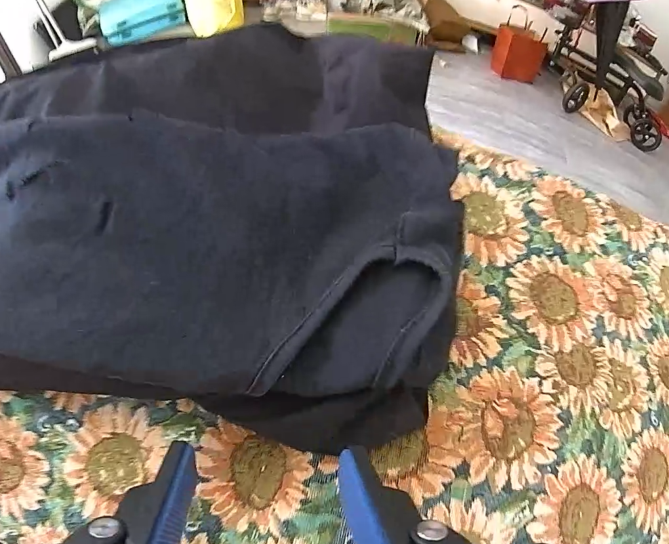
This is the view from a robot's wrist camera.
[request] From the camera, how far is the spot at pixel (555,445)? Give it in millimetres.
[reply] 214 millimetres.
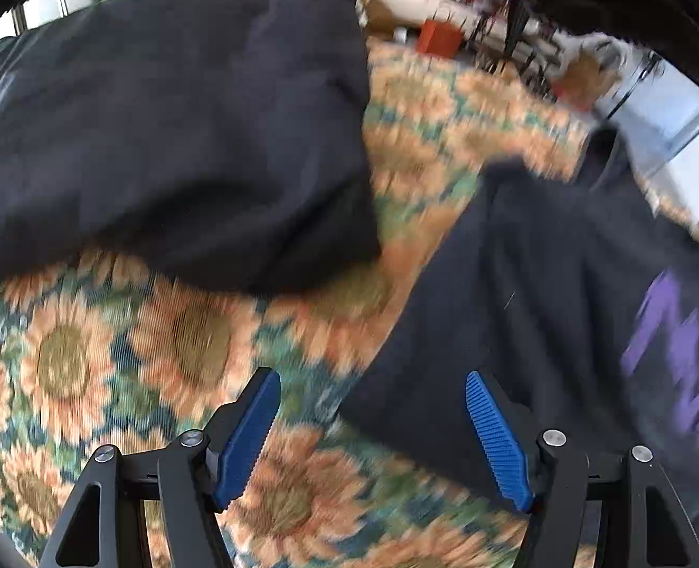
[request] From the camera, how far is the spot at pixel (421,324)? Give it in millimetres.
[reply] 171 millimetres.
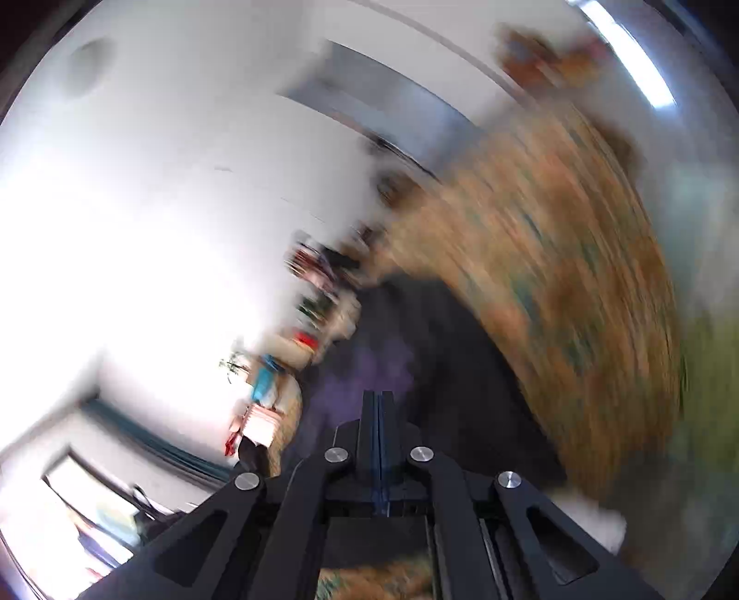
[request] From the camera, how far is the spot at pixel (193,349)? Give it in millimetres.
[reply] 2469 millimetres.
